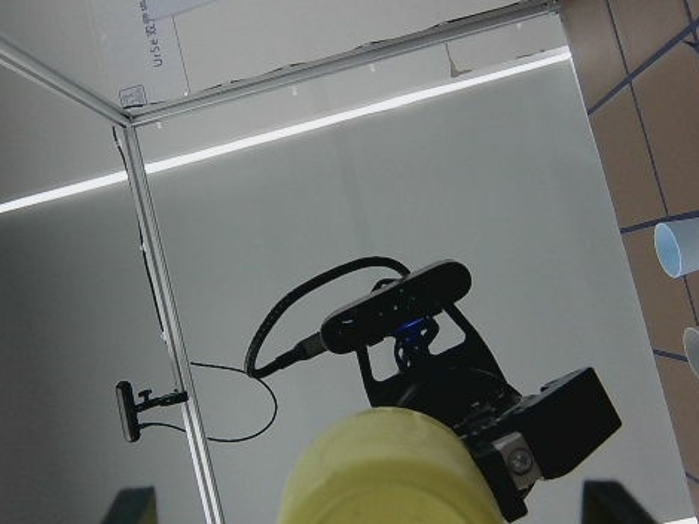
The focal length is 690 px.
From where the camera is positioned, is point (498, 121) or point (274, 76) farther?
point (498, 121)

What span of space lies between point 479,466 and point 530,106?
2275 millimetres

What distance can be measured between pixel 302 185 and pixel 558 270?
0.921 m

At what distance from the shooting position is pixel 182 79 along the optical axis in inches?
98.96

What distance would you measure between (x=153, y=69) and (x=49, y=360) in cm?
114.3

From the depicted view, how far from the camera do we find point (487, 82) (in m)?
2.372

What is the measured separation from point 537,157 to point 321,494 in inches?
91.40

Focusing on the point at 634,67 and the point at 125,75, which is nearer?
the point at 634,67

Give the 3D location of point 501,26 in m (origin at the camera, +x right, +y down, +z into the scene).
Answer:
(0.306, -0.474, 1.384)

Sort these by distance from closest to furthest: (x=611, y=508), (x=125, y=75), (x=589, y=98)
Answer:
(x=611, y=508)
(x=589, y=98)
(x=125, y=75)

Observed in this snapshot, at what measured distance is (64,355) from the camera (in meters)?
2.473

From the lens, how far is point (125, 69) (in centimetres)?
253.3

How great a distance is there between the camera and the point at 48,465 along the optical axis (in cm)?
247.8

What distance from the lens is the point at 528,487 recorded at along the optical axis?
9.67 inches

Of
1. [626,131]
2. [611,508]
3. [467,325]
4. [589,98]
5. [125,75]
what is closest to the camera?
[611,508]

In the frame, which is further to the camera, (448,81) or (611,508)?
(448,81)

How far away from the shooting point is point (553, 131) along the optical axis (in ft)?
7.716

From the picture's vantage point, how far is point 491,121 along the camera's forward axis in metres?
2.370

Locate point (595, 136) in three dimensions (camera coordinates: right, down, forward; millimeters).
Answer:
(485, -249, 1374)

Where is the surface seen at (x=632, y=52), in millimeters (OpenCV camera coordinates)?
(447, -330, 1097)

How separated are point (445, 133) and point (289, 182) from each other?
1.872ft

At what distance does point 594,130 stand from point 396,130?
1.102 meters

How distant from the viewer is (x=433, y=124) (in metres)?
2.387
